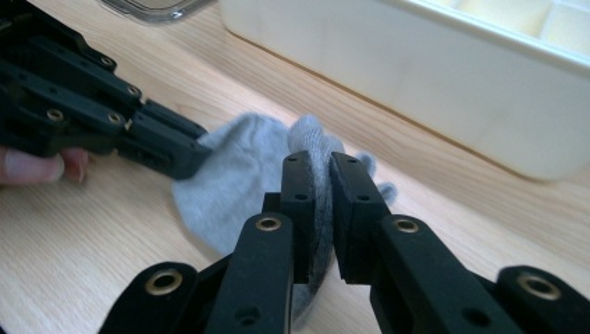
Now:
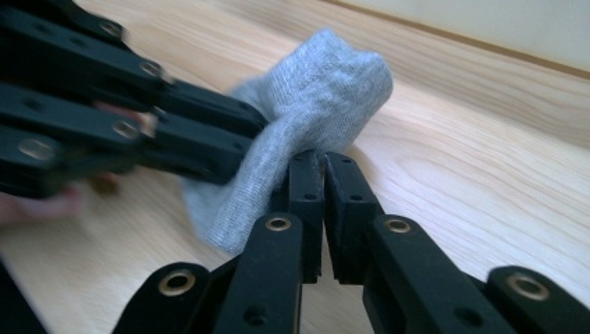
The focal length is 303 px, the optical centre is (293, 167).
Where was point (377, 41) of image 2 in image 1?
[291, 85]
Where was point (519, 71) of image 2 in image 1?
[384, 120]
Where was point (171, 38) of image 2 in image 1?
[118, 59]
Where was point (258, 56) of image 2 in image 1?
[194, 85]
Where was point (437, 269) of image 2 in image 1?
on the gripper
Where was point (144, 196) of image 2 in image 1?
[84, 196]
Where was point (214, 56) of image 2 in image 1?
[157, 81]
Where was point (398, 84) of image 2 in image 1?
hidden
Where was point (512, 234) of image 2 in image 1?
hidden
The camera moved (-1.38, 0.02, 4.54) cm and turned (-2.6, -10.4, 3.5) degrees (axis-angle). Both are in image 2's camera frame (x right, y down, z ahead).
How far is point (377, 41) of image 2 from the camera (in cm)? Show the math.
In image 1: (291, 85)
Lens distortion: small
Without the rotation = (291, 85) rotated by (2.6, 10.4, -3.5) degrees = (341, 67)
Disparity in x = 341 - 377 = -36 px
Pixels from centre = 341 - 293 = 48 px
Depth = (focal length · move right - pixels from centre · move ahead) / disparity = (303 · (-1.38) - 48 · 4.54) / (-36) = (-418.14 - 217.92) / (-36) = -636.06 / (-36) = 17.7 cm
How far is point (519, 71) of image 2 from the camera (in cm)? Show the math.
In image 1: (384, 120)
Lens distortion: small
Without the rotation = (384, 120) rotated by (2.6, 10.4, -3.5) degrees = (445, 94)
Disparity in x = 445 - 519 = -74 px
Pixels from centre = 445 - 293 = 152 px
Depth = (focal length · move right - pixels from centre · move ahead) / disparity = (303 · (-1.38) - 152 · 4.54) / (-74) = (-418.14 - 690.08) / (-74) = -1108.22 / (-74) = 15.0 cm
